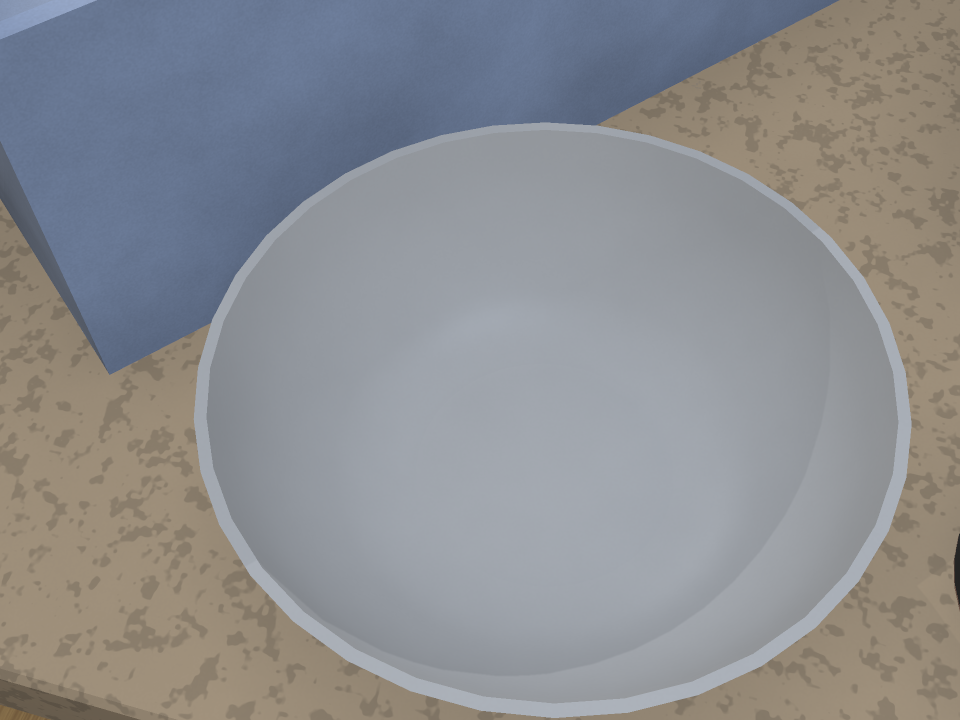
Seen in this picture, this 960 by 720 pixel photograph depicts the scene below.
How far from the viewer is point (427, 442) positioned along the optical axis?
338 mm

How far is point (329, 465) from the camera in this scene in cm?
32.3

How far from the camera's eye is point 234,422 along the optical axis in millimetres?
301

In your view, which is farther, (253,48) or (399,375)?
(399,375)

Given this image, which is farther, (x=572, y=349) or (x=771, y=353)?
(x=572, y=349)

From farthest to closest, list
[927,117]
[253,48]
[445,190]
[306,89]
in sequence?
1. [927,117]
2. [445,190]
3. [306,89]
4. [253,48]

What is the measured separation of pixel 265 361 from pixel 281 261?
0.03 meters

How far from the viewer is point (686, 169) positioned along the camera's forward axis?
1.107ft

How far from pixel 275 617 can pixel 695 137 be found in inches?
8.40

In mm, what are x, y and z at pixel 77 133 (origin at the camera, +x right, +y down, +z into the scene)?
(-97, -54, 292)

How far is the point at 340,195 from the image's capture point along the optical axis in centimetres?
33.2

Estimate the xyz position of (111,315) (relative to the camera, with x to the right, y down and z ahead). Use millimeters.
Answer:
(-104, -13, 341)

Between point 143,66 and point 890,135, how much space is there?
0.25 m

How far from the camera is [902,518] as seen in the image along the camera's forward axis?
0.33 metres

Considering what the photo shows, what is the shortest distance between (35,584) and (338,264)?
0.384ft

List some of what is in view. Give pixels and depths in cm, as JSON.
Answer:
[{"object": "bowl", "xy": [552, 420], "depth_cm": 34.1}]

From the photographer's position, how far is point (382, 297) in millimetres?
347

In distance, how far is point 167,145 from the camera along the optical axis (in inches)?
12.24
